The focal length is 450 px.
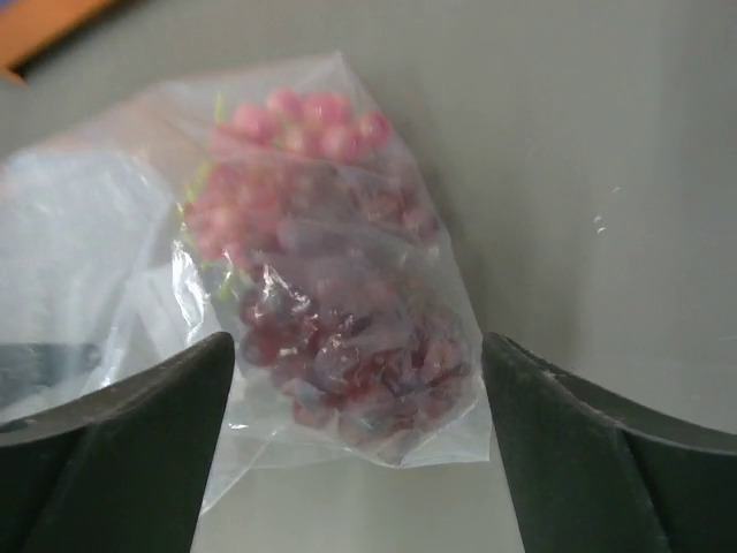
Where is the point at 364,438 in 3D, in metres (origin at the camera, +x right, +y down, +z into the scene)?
(-0.002, 0.065, 0.185)

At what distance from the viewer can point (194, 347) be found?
0.126m

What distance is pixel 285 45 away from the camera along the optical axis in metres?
0.290

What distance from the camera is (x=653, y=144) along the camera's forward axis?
0.644ft

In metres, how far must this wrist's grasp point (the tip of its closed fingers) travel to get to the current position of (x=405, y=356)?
0.048

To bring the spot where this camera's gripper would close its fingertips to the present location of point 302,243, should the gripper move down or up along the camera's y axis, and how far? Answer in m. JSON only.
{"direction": "up", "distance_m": 0.036}

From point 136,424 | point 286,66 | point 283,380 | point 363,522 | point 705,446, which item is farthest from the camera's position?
point 286,66

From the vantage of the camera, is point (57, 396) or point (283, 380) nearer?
point (283, 380)

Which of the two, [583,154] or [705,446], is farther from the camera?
[583,154]

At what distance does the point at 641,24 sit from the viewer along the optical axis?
0.202 meters

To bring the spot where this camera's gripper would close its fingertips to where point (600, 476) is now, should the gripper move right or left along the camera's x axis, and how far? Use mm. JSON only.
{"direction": "right", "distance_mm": 43}

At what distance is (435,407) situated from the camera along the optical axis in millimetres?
191

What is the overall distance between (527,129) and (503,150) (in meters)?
0.015

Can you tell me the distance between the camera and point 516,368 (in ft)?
0.385

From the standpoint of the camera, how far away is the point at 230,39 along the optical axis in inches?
12.22

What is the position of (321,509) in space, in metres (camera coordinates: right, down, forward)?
(-0.026, 0.127, 0.249)

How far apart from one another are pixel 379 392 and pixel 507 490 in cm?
8.2

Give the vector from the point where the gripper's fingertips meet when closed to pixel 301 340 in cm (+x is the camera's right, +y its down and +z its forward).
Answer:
(-2.4, 0.5, 3.7)

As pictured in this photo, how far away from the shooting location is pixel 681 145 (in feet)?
0.628

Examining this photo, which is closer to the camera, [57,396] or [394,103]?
[57,396]

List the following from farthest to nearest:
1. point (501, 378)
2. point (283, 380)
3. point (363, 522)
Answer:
point (363, 522), point (283, 380), point (501, 378)

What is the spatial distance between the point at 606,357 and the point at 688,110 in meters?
0.112

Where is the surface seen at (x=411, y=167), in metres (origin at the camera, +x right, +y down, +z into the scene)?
(0.023, -0.060, 0.239)

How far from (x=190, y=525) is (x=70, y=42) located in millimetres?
443

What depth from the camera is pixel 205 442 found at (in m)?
0.121

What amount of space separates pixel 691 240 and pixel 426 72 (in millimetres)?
154

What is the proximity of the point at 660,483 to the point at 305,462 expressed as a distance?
8.60 inches
